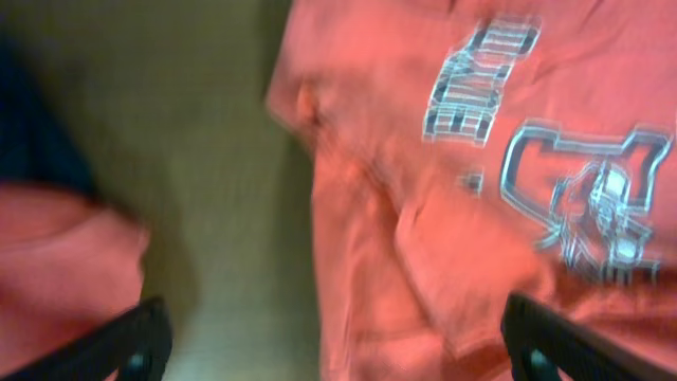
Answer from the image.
How far off is point (293, 187) from whoever took this picture?
about 22.6 cm

Based on this photo, what's the distance between point (602, 193) and point (293, 187)?
about 20.9 cm

Check whether the distance from the camera to point (517, 102) exceeds 13 cm. Yes or no?
yes

what depth is point (46, 116) at
about 21.1 cm

How far from the camera would you say point (614, 288) is?
about 23.3 cm

Would you say point (614, 321) sits under 50 cm away from the camera? Yes or no?
yes

Less than 10 cm between the lens and point (602, 193)? Yes or no?
no

From this vantage point, how far off is point (599, 313)?
about 23.1 cm

